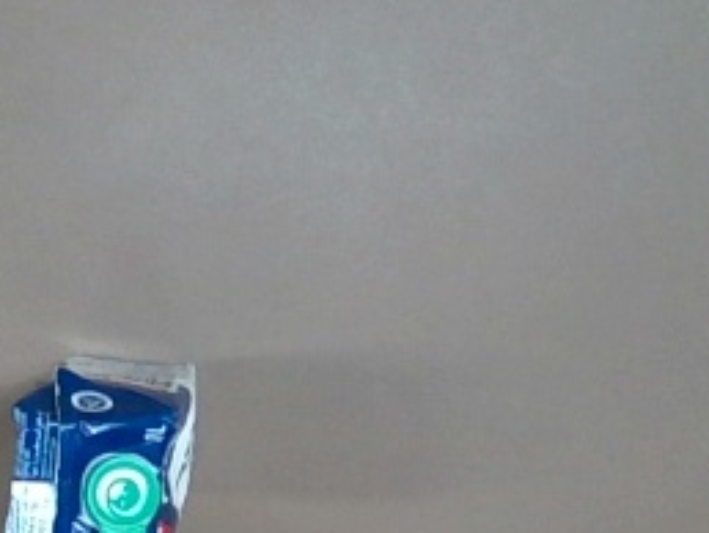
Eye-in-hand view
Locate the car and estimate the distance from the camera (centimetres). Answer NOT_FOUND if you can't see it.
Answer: NOT_FOUND
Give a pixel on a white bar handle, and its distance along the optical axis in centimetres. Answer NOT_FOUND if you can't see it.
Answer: NOT_FOUND
So how far away from us is the carton in this picture? Answer NOT_FOUND if you can't see it.
Answer: ~41.8 cm.
